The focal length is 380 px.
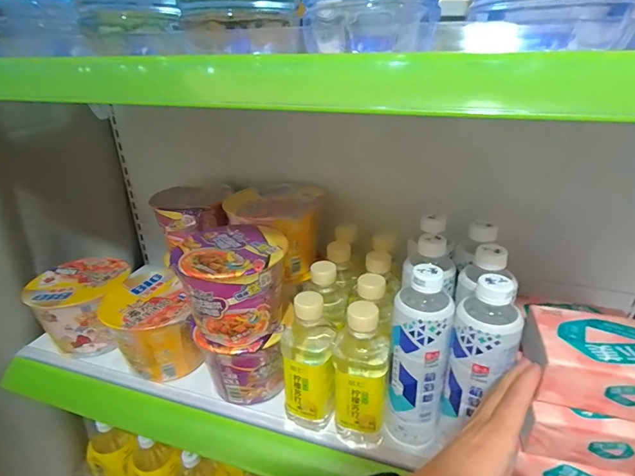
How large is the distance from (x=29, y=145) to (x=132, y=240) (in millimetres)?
280

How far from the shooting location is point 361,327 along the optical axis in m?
0.389

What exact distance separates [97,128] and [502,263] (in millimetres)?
707

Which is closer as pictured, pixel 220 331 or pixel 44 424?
pixel 220 331

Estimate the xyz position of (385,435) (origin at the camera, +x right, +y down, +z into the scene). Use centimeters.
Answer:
(7.9, 23.1, 45.1)

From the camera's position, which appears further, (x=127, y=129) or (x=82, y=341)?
(x=127, y=129)

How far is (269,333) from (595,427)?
33.0 cm

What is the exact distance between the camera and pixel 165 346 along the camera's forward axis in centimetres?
50.6

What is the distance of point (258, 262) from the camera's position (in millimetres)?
412

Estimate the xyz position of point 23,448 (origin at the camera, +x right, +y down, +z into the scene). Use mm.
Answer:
(-508, 363, 648)

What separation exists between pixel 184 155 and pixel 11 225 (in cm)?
33.4

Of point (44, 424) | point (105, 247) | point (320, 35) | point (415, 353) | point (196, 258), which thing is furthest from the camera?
point (105, 247)

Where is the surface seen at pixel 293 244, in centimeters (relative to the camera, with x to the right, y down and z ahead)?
(-3.6, 1.0, 54.7)

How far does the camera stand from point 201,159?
0.821m

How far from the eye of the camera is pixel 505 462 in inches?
10.56

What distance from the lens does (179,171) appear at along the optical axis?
0.819 m

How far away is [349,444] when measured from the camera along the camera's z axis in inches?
17.51

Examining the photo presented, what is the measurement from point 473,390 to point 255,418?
26.7cm

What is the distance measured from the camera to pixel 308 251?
570 millimetres

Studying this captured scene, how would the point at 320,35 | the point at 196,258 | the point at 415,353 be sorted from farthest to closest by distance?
the point at 196,258
the point at 415,353
the point at 320,35

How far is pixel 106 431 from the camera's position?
0.728m

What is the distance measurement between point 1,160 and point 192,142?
1.040 feet

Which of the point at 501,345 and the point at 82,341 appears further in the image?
the point at 82,341
